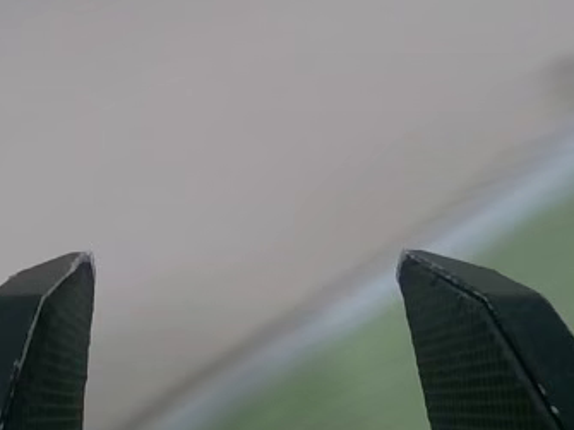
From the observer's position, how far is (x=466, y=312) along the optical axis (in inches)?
3.24

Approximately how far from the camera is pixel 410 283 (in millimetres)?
102

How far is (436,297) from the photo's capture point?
0.304 ft

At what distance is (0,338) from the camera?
0.219 ft

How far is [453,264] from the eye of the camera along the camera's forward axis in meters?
0.094

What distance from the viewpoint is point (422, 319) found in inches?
3.89

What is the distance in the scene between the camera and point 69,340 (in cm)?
8.1

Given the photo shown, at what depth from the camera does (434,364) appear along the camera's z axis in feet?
0.311
